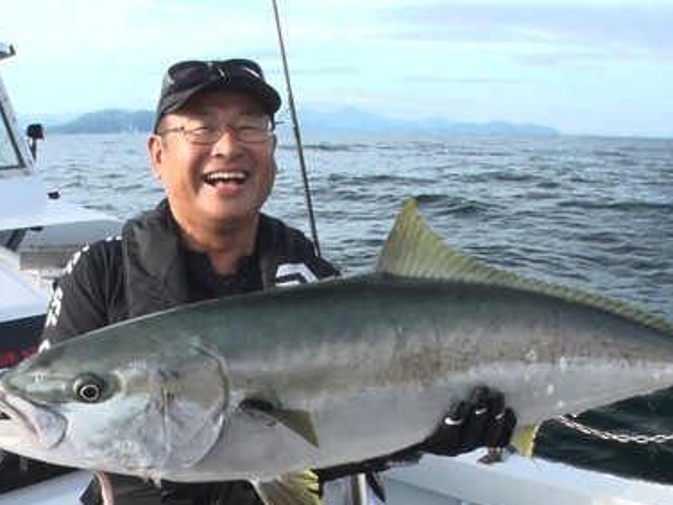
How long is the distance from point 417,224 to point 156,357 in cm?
102

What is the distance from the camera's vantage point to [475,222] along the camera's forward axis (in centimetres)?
2166

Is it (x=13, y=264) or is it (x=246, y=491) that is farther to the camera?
(x=13, y=264)

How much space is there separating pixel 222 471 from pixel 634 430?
288 inches

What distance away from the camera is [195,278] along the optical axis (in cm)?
305

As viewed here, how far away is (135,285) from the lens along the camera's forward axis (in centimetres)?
286

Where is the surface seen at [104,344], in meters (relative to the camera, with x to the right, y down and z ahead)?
(-0.71, 0.28, 2.31)

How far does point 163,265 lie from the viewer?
114 inches

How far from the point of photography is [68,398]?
2.22 meters

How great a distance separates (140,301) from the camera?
9.32 ft

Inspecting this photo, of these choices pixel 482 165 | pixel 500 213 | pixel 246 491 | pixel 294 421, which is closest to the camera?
pixel 294 421

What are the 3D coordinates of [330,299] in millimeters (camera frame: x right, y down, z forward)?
(-21, 156, 2503)

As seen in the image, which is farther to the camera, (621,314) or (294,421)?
(621,314)

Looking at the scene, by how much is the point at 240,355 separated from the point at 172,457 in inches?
14.0

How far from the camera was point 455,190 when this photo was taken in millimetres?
30192

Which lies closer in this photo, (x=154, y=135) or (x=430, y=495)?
(x=154, y=135)

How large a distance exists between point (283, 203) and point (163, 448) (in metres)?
23.3

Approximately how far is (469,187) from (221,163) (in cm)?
2976

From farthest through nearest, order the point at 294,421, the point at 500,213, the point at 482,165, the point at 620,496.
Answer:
the point at 482,165, the point at 500,213, the point at 620,496, the point at 294,421

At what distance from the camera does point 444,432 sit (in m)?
2.62

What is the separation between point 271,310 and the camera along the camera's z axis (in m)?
2.42

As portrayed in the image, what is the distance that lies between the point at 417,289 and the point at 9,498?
239 cm

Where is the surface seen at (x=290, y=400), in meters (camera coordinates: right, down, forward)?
(-0.14, 0.46, 2.36)
